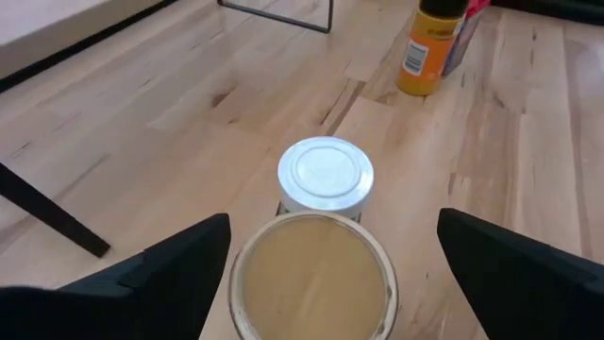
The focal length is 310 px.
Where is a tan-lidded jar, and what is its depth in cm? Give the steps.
Pixel: (313, 289)
Endpoints: (231, 275), (394, 275)
Apparent span = 394 - 231 = 163 px
Physical span ≈ 5.7 cm
Distance = focal length × physical span / apparent span = 310 × 5.7 / 163 = 10.8 cm
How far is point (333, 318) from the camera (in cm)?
10.0
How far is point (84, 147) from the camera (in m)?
0.291
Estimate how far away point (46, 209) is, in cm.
17.2
